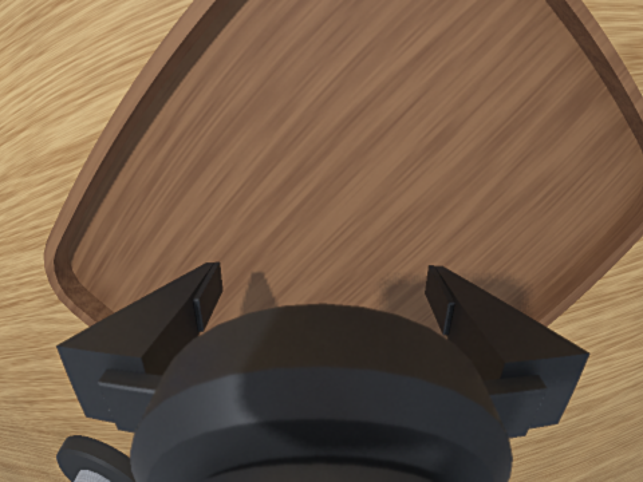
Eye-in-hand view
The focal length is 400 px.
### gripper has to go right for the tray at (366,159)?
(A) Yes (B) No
(A)

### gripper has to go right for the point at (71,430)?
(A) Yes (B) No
(B)

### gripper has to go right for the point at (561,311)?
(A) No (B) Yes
(B)

